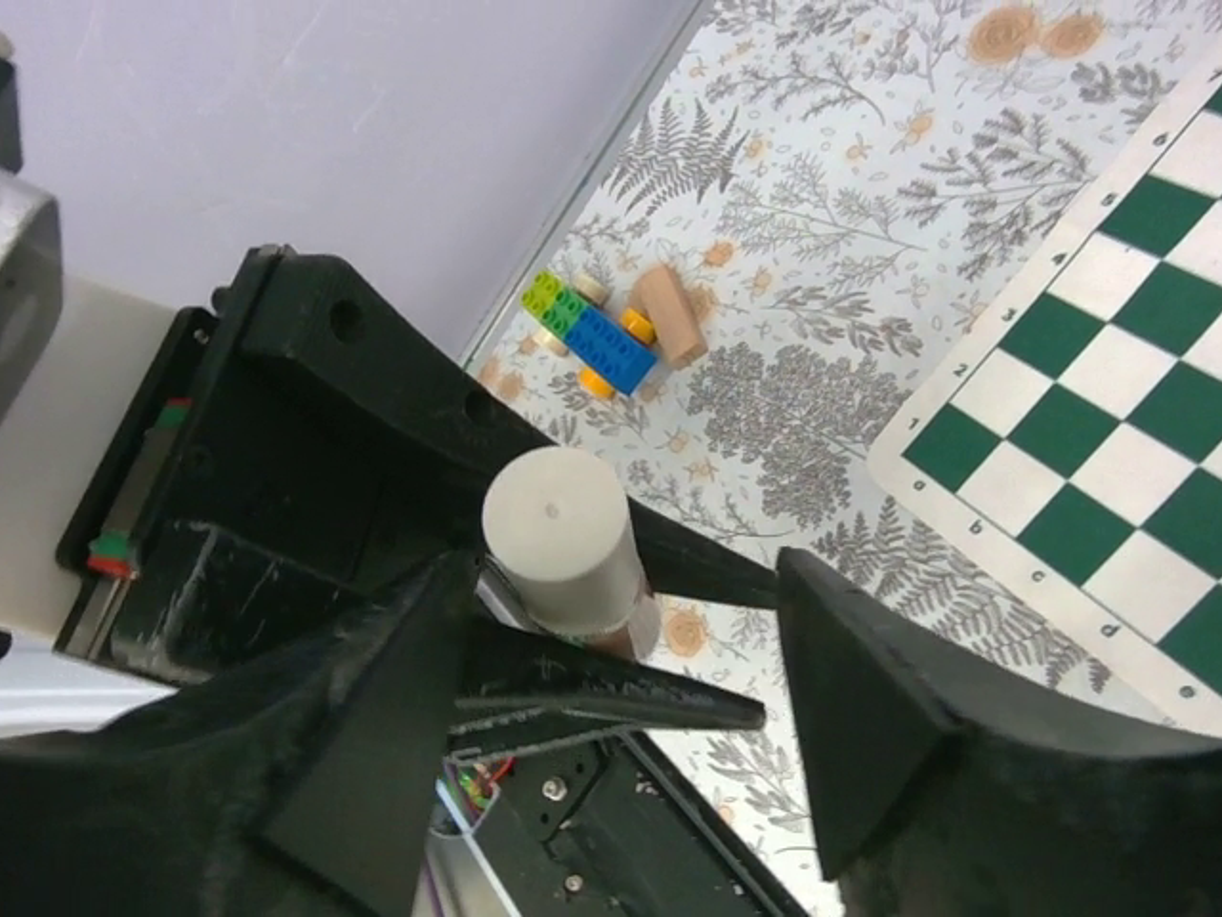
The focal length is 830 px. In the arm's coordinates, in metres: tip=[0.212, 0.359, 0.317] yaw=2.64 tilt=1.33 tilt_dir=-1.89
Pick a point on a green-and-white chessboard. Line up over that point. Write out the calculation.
Green-and-white chessboard: at (1158, 444)
Where the gripper would land: (618, 569)
Gap right in the image: about 0.079 m
Gap up in the image: about 0.113 m
Image right, in the arm's axes = (cos(yaw), sin(yaw)) = (cos(2.64), sin(2.64)) = (-0.877, 0.481)
Image up, in the arm's axes = (-sin(yaw), cos(yaw)) = (-0.481, -0.877)
Move = gap right * image right + gap up * image up = 0.079 * (-0.877, 0.481) + 0.113 * (-0.481, -0.877) = (-0.124, -0.061) m
New position = tip + move = (0.212, 0.359) + (-0.124, -0.061) = (0.088, 0.298) m
Length of the move = sqrt((-0.124)^2 + (-0.061)^2) = 0.138 m
Lined up before moving (within 0.02 m)? 0.138 >= 0.02, so no
